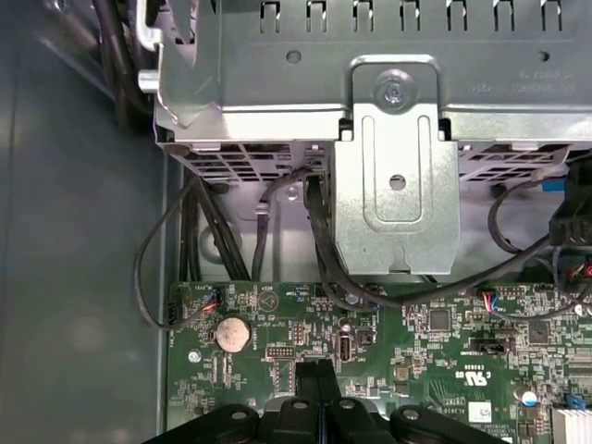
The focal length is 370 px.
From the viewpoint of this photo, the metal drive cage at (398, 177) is 144 millimeters away.
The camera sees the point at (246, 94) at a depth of 147 millimeters.
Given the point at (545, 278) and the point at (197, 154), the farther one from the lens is the point at (545, 278).
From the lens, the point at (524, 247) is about 233 millimeters away.
